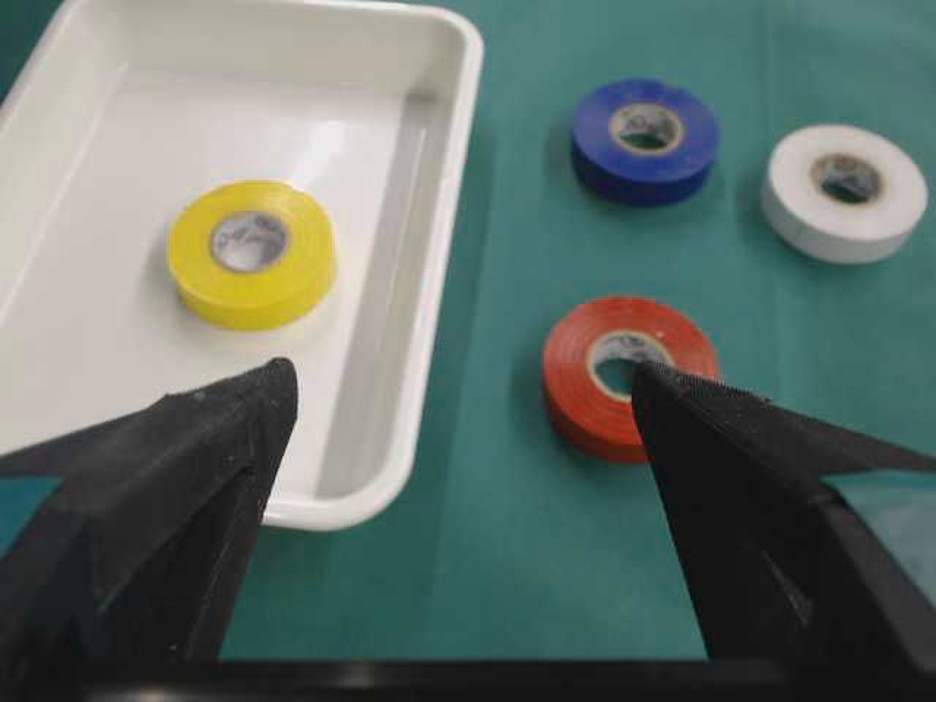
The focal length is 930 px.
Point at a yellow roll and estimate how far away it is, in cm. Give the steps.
Location: (253, 252)
Edges: (168, 255), (334, 255)
Size in pixels = 334 − 168 = 166 px
True size ≈ 7.4 cm
Distance from the camera = focal length × true size ÷ size in pixels = 930 × 7.4 ÷ 166 = 41.5 cm
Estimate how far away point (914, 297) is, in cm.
43.8
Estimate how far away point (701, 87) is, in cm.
51.7
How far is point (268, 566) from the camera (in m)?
0.362
